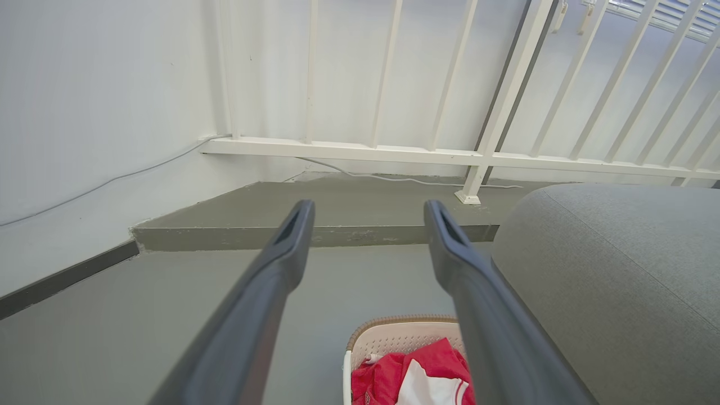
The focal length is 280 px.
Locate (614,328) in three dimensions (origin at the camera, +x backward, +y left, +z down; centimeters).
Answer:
(-40.0, -39.2, 20.8)

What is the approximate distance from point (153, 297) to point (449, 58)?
3.144 ft

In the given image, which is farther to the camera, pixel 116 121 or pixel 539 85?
pixel 539 85

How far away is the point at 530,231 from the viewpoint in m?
0.570

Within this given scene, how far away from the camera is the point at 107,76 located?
486 mm

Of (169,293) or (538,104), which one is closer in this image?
(169,293)

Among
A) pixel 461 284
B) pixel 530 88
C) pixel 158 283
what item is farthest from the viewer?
pixel 530 88

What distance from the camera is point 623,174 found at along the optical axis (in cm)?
106.9

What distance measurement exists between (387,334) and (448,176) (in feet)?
2.581

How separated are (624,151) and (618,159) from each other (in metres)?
0.037

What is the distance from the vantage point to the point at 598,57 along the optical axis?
2.729 ft

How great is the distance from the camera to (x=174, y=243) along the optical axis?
685 mm

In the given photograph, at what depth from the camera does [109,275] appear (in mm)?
606

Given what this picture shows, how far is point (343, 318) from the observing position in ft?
1.962

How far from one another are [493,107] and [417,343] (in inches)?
30.31

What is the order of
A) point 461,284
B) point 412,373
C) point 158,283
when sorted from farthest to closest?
point 158,283 > point 412,373 > point 461,284

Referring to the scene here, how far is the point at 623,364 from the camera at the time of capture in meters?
0.383

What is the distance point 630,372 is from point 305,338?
1.758ft

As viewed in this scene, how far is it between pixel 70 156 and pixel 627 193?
1.102 meters

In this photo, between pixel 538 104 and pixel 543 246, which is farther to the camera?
pixel 538 104

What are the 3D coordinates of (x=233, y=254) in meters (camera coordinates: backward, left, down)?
(-0.718, 0.330, 0.162)

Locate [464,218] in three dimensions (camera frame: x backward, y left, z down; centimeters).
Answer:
(-87.7, -33.9, 8.1)

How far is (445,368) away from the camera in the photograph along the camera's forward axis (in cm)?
44.0
